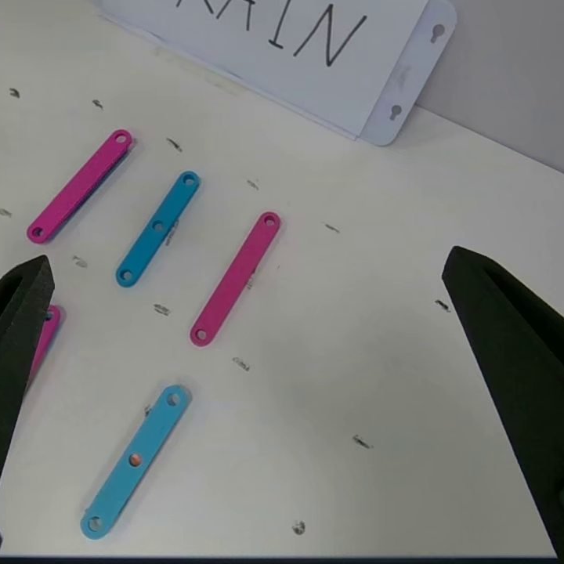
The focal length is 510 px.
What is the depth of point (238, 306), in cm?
41.0
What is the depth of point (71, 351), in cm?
40.5
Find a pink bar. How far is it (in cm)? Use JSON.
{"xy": [245, 263], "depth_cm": 41.5}
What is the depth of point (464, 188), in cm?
43.6
